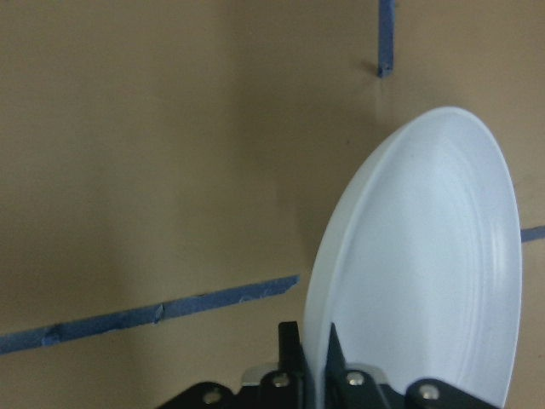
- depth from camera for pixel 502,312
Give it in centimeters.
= 25
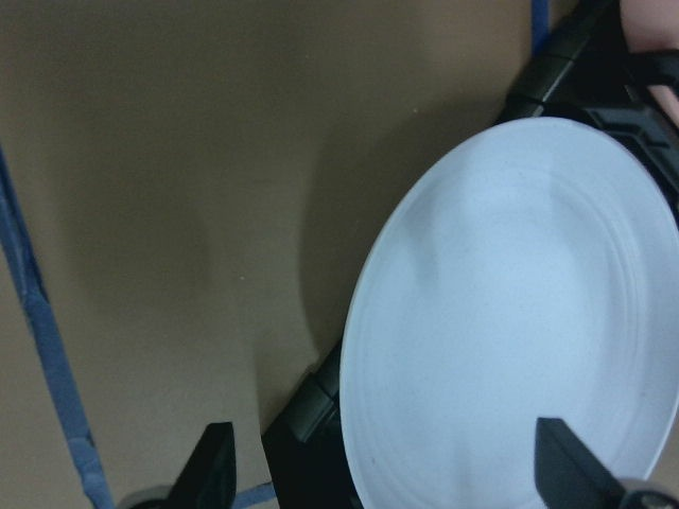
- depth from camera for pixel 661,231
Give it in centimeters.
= 24
